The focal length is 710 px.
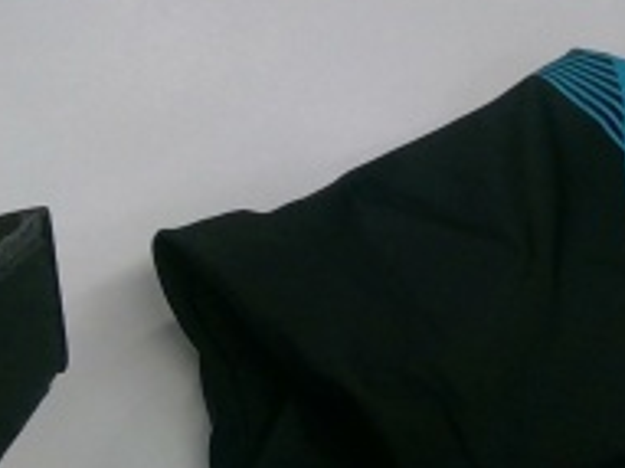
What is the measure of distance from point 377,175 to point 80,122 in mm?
107

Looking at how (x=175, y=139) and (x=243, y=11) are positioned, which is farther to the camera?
(x=243, y=11)

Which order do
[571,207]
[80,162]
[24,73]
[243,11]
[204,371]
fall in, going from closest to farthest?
1. [204,371]
2. [571,207]
3. [80,162]
4. [24,73]
5. [243,11]

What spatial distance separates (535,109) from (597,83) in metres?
0.028

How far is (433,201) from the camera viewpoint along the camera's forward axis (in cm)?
21.3

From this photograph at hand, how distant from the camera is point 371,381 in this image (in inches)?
6.34

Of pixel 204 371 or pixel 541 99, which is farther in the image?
pixel 541 99

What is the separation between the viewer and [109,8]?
0.287 metres

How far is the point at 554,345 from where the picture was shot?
0.182 meters

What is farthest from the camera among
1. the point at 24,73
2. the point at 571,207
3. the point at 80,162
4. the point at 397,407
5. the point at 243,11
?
the point at 243,11

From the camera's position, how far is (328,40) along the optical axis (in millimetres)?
290

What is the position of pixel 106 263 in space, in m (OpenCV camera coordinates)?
(-0.061, 0.008, 0.216)

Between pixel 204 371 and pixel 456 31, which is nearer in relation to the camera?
pixel 204 371

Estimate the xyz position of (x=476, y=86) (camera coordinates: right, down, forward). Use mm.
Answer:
(67, -60, 283)

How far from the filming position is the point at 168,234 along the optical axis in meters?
0.183

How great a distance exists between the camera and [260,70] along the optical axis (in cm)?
27.4

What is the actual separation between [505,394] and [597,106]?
124 millimetres

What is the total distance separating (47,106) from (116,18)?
0.056 metres

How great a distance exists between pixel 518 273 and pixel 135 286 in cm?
11.0

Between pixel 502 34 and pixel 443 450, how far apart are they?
8.31 inches

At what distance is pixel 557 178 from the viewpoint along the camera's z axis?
222 millimetres

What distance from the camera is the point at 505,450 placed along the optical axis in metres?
0.159

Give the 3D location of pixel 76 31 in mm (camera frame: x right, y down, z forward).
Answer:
(-92, -80, 276)
